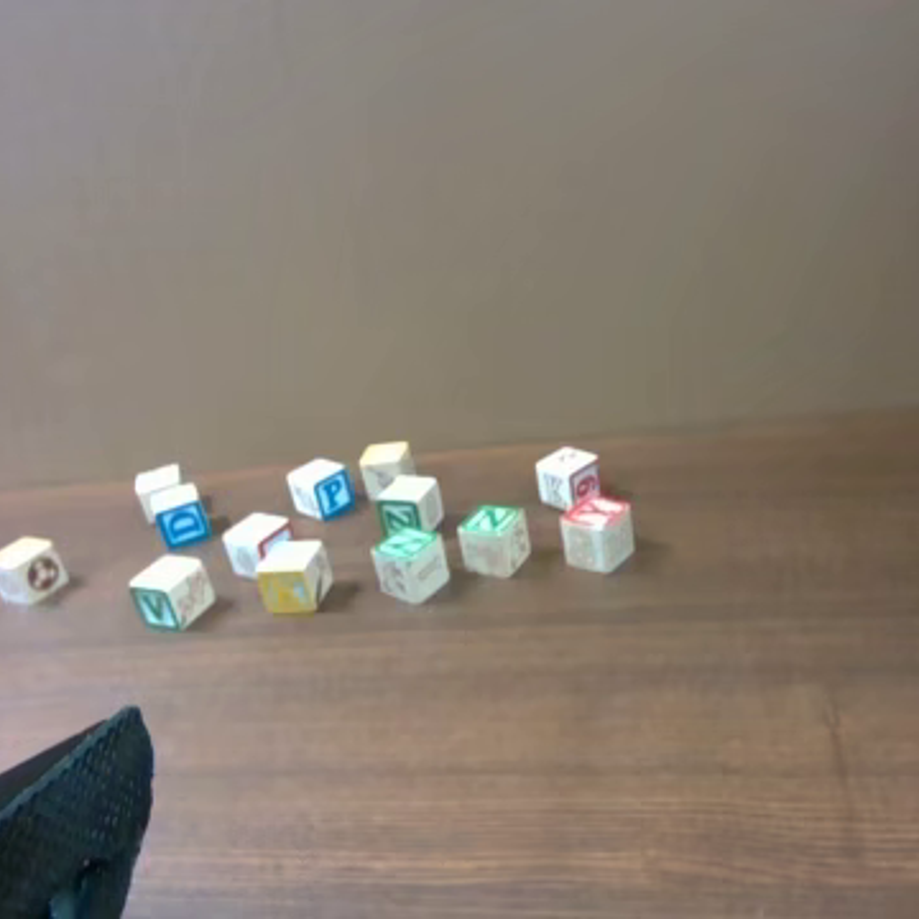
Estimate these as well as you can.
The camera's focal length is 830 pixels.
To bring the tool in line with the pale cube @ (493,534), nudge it left.
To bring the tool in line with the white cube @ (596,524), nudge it right.
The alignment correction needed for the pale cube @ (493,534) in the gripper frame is 3.4 cm left and 16.2 cm down.
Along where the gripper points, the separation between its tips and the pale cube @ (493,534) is 33.5 cm.
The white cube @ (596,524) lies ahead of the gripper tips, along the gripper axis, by 33.1 cm.
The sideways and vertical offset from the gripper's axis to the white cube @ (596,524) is 2.3 cm right and 15.3 cm down.
